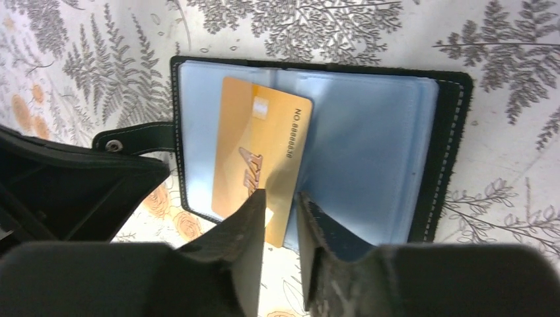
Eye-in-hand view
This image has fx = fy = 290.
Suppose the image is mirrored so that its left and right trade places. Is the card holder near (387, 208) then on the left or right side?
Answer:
Left
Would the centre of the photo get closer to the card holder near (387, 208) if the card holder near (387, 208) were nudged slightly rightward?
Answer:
No
